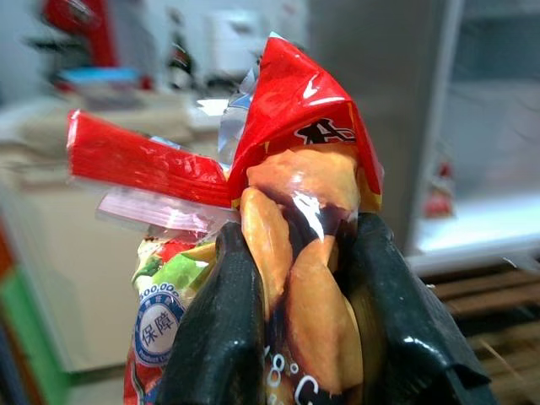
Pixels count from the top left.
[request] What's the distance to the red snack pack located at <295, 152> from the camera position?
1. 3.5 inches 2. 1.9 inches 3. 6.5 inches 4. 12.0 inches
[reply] 1. 3.5 inches
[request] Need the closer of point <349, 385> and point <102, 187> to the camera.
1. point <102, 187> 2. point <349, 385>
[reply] 2. point <349, 385>
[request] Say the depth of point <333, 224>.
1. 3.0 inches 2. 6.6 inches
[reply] 1. 3.0 inches
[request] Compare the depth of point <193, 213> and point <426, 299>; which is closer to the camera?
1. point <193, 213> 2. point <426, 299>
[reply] 2. point <426, 299>
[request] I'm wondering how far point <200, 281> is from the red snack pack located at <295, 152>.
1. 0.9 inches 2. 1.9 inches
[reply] 2. 1.9 inches
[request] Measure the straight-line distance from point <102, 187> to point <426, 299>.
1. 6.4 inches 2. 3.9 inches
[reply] 2. 3.9 inches
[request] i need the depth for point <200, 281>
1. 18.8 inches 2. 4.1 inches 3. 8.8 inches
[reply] 2. 4.1 inches
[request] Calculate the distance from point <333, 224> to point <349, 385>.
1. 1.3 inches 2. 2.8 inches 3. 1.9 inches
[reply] 1. 1.3 inches
